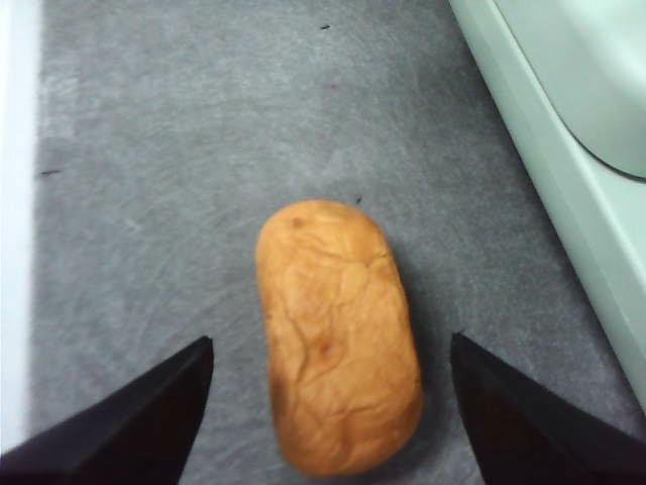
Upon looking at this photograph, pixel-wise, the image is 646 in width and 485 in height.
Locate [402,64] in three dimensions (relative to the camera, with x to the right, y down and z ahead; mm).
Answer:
(37, -93, 240)

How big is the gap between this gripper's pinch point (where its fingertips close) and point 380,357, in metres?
0.017

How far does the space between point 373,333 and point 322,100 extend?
0.138 m

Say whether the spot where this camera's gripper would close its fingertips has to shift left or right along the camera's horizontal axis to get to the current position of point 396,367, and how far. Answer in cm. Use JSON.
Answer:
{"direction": "right", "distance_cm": 1.8}

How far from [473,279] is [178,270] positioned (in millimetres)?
124

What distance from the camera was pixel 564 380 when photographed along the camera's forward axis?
0.172 m

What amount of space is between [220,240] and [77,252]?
0.198ft

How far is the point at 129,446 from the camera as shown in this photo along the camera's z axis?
8.1 cm

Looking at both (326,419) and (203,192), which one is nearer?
(326,419)

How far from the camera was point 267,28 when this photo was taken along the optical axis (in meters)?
0.252

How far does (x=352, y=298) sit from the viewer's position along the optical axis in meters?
0.140

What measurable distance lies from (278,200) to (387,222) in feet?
0.165

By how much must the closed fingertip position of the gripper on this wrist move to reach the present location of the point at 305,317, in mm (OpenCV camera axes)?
(-9, -7, 13)

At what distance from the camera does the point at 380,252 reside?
0.150 metres

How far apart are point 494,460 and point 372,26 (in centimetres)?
22.6

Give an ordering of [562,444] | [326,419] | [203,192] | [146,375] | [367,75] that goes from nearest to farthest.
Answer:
[562,444] → [146,375] → [326,419] → [203,192] → [367,75]

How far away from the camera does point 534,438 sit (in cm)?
8.0

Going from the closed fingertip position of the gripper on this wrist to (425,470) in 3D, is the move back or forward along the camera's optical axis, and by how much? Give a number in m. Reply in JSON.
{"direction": "forward", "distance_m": 0.037}

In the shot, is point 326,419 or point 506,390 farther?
point 326,419

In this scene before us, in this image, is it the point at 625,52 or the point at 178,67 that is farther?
the point at 178,67

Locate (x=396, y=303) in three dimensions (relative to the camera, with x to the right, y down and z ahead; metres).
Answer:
(0.020, 0.019, 0.141)

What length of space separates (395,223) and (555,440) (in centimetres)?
13.3

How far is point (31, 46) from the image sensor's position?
0.806ft

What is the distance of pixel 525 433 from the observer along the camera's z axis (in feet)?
0.272

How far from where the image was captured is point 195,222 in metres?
0.201

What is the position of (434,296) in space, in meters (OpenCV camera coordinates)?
(0.042, 0.023, 0.187)

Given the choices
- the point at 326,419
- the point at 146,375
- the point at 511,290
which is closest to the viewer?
the point at 146,375
